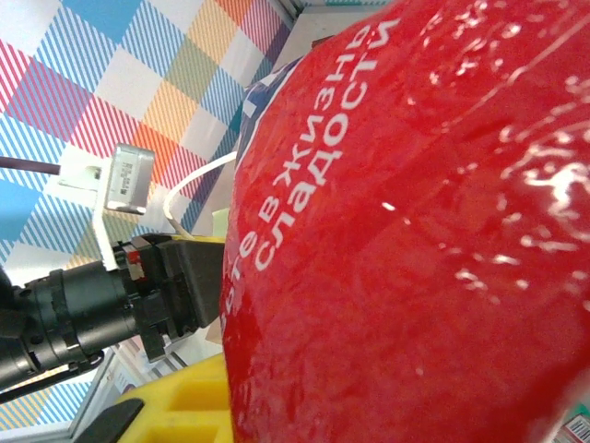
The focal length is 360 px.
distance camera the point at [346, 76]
62 mm
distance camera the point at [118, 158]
219 mm
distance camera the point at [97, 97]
573 mm
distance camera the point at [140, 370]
680 mm
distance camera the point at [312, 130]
62 mm
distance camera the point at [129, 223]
689 mm
